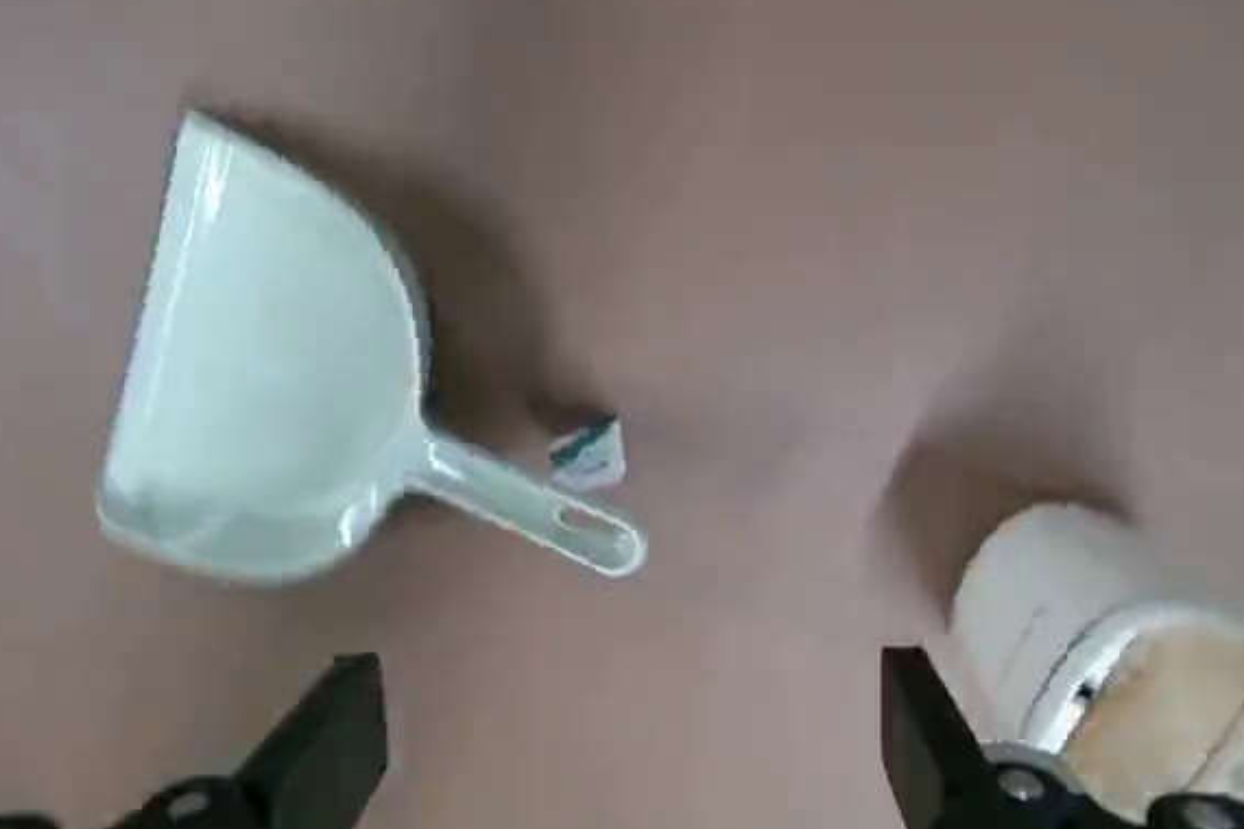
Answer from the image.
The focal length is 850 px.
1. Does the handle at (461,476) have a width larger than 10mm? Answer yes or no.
Yes
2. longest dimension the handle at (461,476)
Around 125mm
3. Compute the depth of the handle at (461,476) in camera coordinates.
Around 437mm
